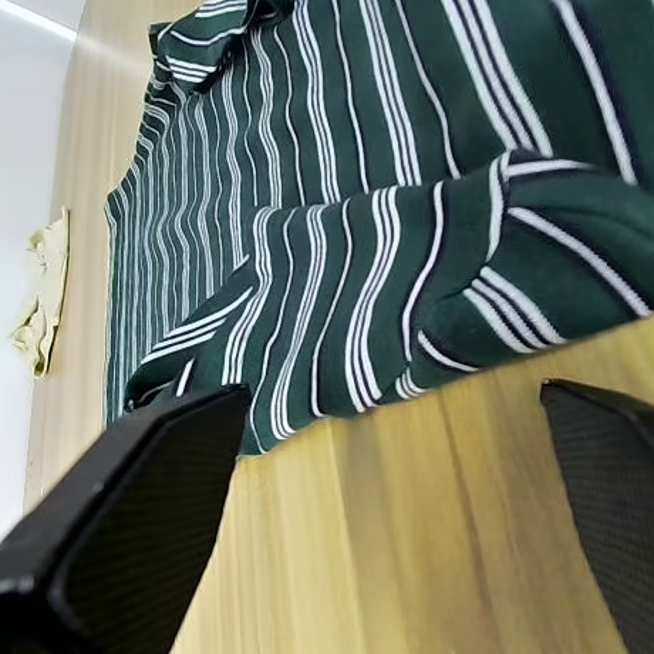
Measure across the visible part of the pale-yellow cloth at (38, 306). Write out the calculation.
Physical span: about 20.1 cm
Edge pixels: (29, 362), (54, 222)
Apparent span = sqrt((54 - 29)^2 + (362 - 222)^2) = 142 px
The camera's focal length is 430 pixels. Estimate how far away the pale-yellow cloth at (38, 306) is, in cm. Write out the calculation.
Depth = focal length * physical span / apparent span = 430 * 20.1 / 142 = 60.9 cm
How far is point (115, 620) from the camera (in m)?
0.06
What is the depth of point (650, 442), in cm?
6.3
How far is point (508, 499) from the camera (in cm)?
11.1
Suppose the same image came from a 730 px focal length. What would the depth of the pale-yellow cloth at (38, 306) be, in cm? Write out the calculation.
Depth = focal length * physical span / apparent span = 730 * 20.1 / 142 = 103.3 cm
